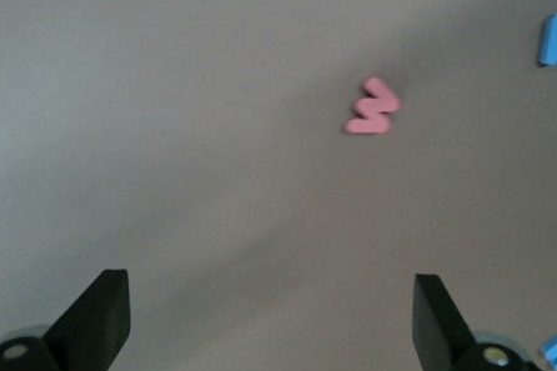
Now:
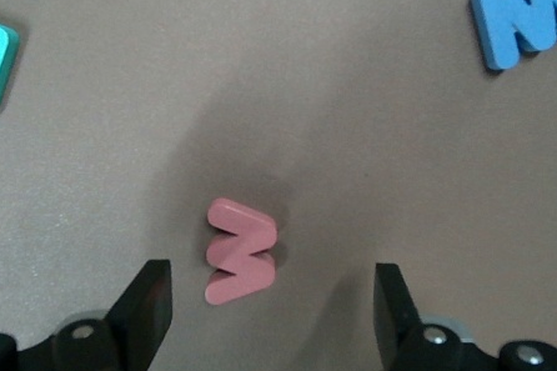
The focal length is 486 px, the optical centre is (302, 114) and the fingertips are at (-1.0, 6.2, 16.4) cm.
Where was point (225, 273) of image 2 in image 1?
[361, 117]
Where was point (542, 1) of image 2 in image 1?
out of view
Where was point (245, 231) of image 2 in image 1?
[381, 98]
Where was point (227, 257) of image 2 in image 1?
[366, 109]
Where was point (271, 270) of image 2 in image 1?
[388, 124]
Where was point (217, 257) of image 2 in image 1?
[360, 108]
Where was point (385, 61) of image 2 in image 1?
[487, 36]
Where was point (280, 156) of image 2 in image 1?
[414, 67]
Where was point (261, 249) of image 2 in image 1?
[386, 111]
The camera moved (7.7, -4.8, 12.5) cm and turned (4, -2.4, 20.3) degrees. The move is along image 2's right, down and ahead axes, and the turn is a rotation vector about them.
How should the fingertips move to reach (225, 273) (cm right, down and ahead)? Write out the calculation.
Same point in image 1: (361, 117)
Lens distortion: small
Without the rotation = (361, 117) rotated by (-4, 2.4, -20.3) degrees = (385, 126)
Parallax in x = 385 - 225 = 160 px
Pixels from centre = 385 - 302 = 83 px
Depth = (focal length · move right - pixels from centre · move ahead) / parallax = (486 · 7.7 - 83 · 12.5) / 160 = (3742.2 - 1037.5) / 160 = 2704.7 / 160 = 16.9 cm
Right of the camera = (x - centre x) · depth / focal length = (225 - 302) · 16.9 / 486 = -2.7 cm
Down from the camera = (y - centre y) · depth / focal length = (273 - 114) · 16.9 / 486 = 5.5 cm
From the fingertips = (right, down, depth) - fingertips = (-2.7, 5.5, 16.9) - (-1.0, 6.2, 16.4) = (-1.7, -0.7, 0.5) cm
Between the fingers? maybe
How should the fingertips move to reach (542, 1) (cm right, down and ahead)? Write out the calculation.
Same point in image 1: out of view, so can't triangulate
Estimated depth ≈ 16.9 cm
Right of the camera = (x - centre x) · depth / focal length = (542 - 302) · 16.9 / 486 = 8.3 cm
Down from the camera = (y - centre y) · depth / focal length = (1 - 114) · 16.9 / 486 = -3.9 cm
From the fingertips = (right, down, depth) - fingertips = (8.3, -3.9, 16.9) - (-1.0, 6.2, 16.4) = (9.3, -10.1, 0.5) cm
Between the fingers? no
